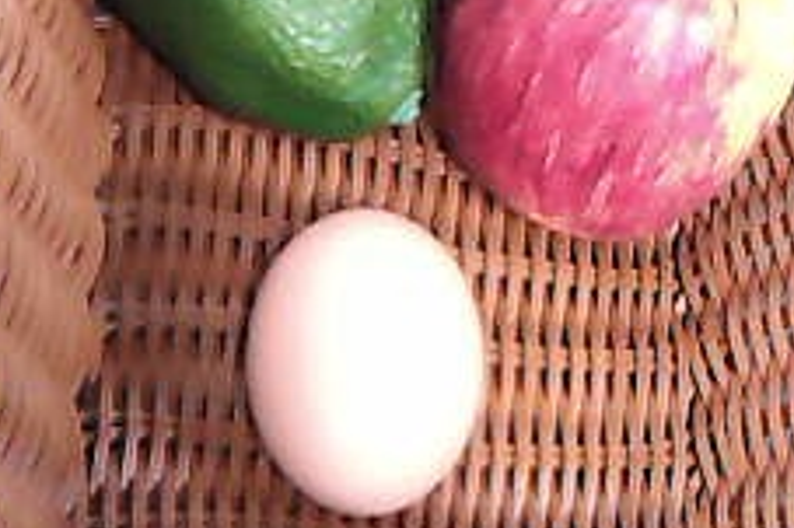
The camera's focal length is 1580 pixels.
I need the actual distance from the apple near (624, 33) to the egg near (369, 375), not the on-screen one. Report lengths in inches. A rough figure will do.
About 3 inches

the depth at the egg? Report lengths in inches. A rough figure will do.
About 11 inches

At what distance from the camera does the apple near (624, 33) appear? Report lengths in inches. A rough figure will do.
About 11 inches

